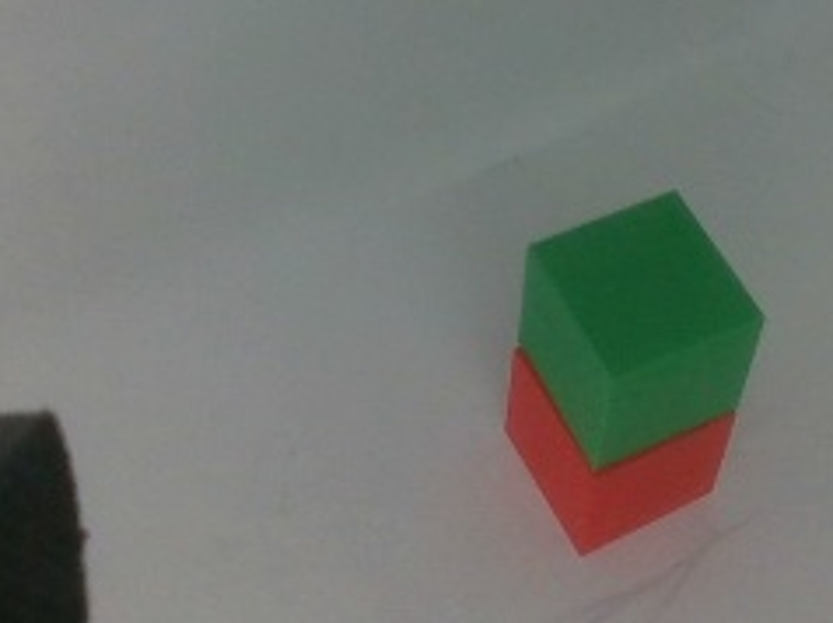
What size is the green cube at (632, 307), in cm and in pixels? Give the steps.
Physical size ≈ 6.7 cm
Opposite edges: (593, 221), (687, 428)
Apparent size = √((687 − 593)² + (428 − 221)²) = 227 px
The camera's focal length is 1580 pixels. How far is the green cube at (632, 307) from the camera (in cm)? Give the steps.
Depth = focal length × physical size / apparent size = 1580 × 6.7 / 227 = 46.6 cm
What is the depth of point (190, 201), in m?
0.606
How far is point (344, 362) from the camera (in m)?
0.559
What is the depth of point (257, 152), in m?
0.626
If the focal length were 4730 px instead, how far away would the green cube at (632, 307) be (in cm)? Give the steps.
Depth = focal length × physical size / apparent size = 4730 × 6.7 / 227 = 139.6 cm
